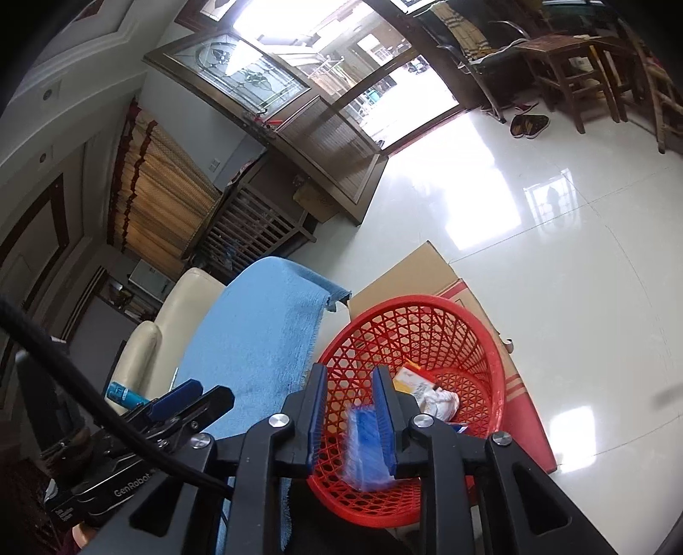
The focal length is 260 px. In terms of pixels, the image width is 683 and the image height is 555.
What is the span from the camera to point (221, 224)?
7.197 feet

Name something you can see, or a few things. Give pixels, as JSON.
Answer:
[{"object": "blue packet", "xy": [366, 448]}]

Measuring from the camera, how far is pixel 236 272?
275.6 centimetres

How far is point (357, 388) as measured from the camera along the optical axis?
33.3 centimetres

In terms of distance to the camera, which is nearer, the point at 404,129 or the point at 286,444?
the point at 286,444

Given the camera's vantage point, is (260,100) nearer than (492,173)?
No

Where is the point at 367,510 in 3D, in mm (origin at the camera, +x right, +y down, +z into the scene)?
(19, 182, 174)

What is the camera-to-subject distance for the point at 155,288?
387.7 centimetres

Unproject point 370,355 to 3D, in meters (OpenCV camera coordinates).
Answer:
(0.031, 0.070, 0.330)

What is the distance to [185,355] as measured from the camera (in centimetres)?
86.4

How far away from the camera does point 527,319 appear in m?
0.661

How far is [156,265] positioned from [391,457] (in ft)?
16.860

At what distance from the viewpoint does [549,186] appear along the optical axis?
2.585 feet

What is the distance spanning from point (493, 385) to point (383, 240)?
138.2 centimetres

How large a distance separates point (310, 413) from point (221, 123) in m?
2.860

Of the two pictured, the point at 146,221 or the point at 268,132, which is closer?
the point at 268,132

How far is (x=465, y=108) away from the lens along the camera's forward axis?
1642 mm

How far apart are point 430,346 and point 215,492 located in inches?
11.24
